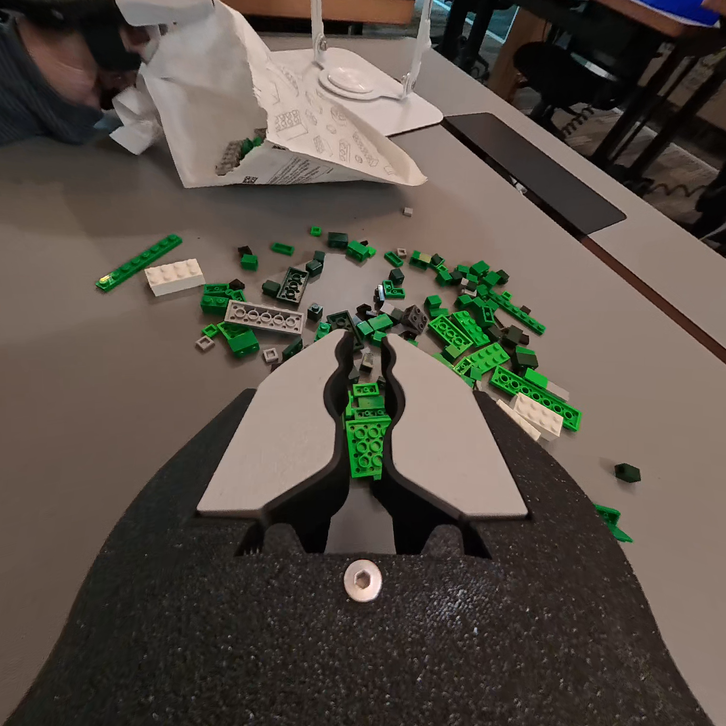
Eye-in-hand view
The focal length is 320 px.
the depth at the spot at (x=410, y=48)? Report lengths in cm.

Approximately 55.3 centimeters

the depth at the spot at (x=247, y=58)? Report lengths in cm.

Approximately 22.2 centimeters

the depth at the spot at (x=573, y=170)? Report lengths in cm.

Approximately 42.1 centimeters

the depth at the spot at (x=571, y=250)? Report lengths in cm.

Approximately 32.6 centimeters

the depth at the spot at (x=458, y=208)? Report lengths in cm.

Approximately 32.9 centimeters

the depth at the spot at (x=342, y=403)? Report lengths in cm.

Approximately 10.7 centimeters

